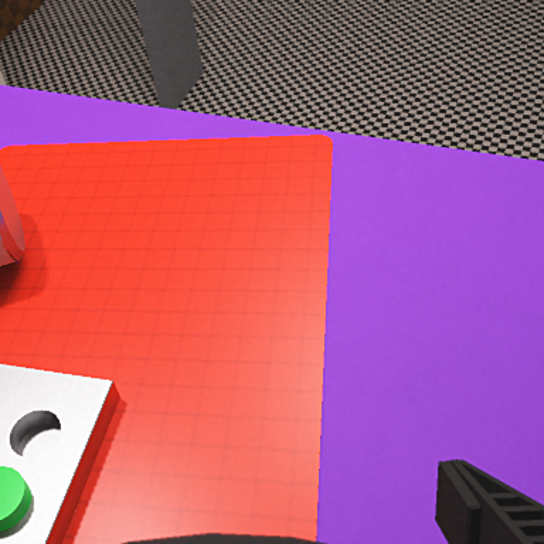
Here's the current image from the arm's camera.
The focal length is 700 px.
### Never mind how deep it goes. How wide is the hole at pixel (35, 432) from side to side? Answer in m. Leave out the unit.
0.02

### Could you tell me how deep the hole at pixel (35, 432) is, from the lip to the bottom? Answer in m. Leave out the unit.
0.01

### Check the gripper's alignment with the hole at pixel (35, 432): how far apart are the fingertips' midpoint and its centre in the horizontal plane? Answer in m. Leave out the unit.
0.12

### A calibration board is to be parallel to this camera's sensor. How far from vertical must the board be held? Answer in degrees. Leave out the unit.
47

